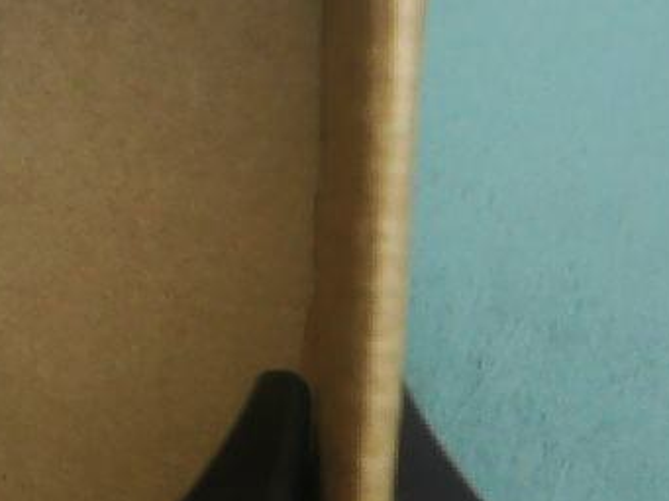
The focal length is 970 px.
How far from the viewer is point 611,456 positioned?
14.88 inches

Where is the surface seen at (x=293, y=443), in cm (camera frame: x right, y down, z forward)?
(-0.4, 2.0, 10.1)

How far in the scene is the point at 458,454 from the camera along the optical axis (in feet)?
1.240

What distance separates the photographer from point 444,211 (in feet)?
1.332

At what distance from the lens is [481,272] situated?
399 millimetres

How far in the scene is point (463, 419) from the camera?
0.381 meters

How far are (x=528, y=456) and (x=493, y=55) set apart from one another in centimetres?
17.2

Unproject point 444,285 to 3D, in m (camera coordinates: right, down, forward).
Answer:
(0.045, 0.014, 0.397)

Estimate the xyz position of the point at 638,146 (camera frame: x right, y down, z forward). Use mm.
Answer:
(130, -45, 415)

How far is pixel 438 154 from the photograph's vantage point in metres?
0.414

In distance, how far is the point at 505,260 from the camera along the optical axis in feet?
1.312

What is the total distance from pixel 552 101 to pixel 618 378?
121 millimetres

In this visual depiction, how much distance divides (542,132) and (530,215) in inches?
1.51

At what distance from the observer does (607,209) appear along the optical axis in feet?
1.335

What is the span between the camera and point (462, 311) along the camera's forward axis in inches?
15.50
